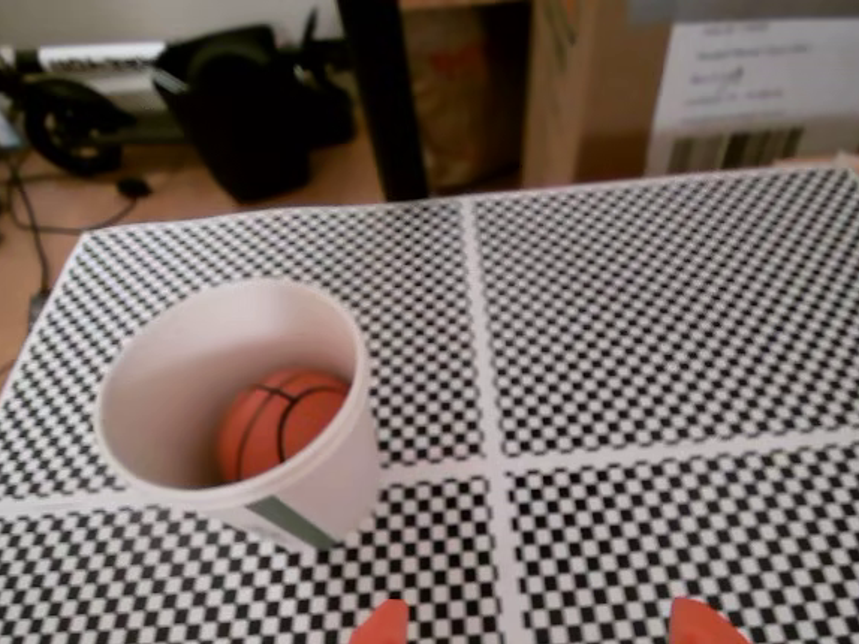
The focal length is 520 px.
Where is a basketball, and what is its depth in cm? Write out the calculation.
Location: (280, 427)
Edges: (214, 456), (342, 379)
Span in pixels = sqrt((342 - 214)**2 + (456 - 379)**2) = 149 px
Actual span ~ 6.2 cm
Depth = focal length * actual span / span in pixels = 520 * 6.2 / 149 = 21.6 cm
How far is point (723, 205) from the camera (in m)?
0.358
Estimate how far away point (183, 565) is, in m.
0.242
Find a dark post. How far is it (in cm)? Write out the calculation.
Location: (385, 98)
Edges: (362, 103), (410, 92)
Span in pixels = sqrt((410 - 362)**2 + (103 - 92)**2) = 49 px
Actual span ~ 3.1 cm
Depth = focal length * actual span / span in pixels = 520 * 3.1 / 49 = 32.9 cm
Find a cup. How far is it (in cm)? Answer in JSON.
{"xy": [315, 496], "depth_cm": 18.2}
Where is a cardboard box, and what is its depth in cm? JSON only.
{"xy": [771, 83], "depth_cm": 50.5}
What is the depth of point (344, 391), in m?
0.211
